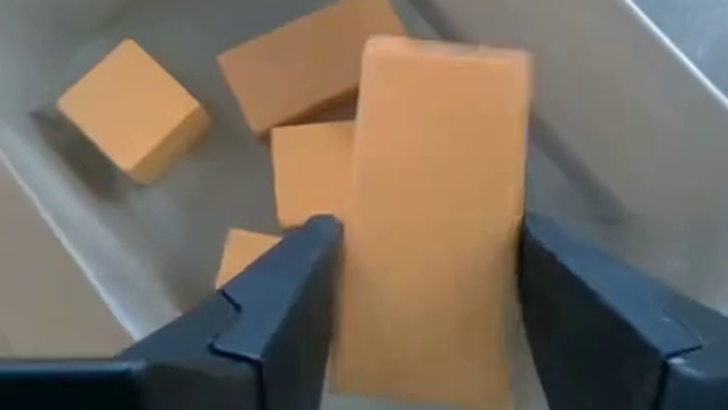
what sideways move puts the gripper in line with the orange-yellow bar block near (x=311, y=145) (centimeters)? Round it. Left: 3 cm.
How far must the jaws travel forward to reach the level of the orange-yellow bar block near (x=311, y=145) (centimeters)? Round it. Around 7 cm.
